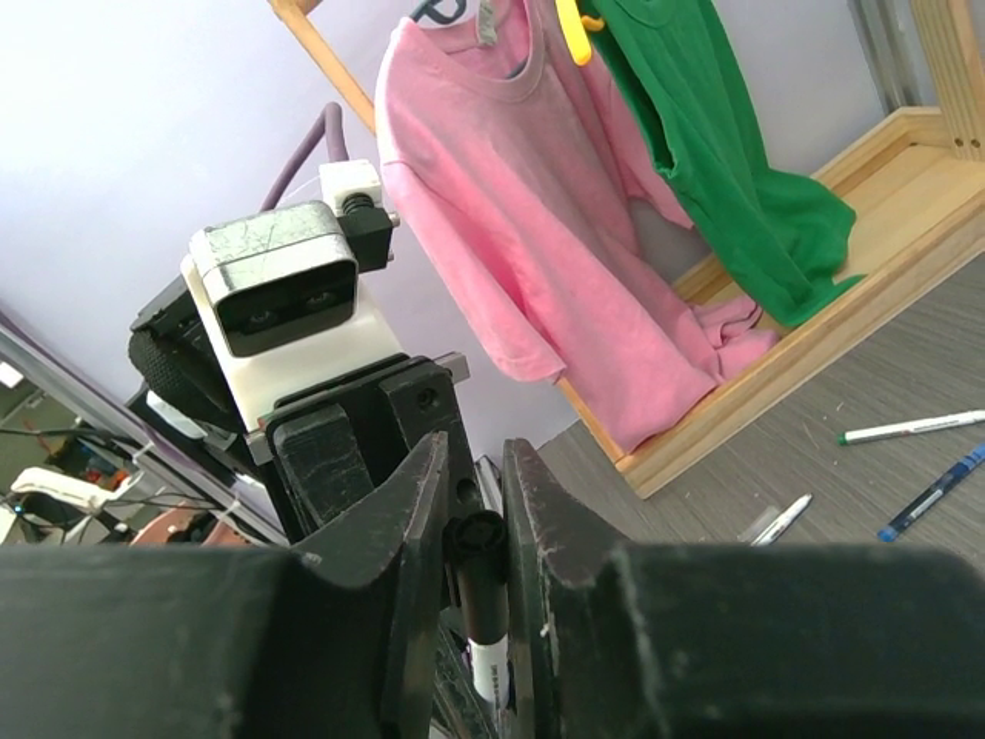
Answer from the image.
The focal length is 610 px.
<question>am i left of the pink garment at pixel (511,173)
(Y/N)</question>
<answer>Y</answer>
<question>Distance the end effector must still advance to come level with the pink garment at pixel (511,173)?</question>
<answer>37.6 centimeters</answer>
